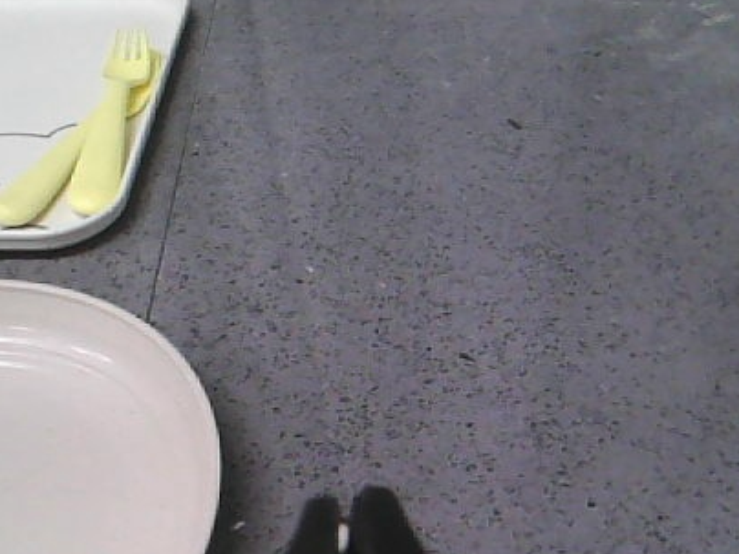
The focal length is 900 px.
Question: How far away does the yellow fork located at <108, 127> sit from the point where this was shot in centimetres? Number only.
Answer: 43.9

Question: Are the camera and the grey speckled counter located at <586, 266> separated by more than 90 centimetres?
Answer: Nope

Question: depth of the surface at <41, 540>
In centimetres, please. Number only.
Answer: 27.3

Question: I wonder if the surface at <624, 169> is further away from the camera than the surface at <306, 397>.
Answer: Yep

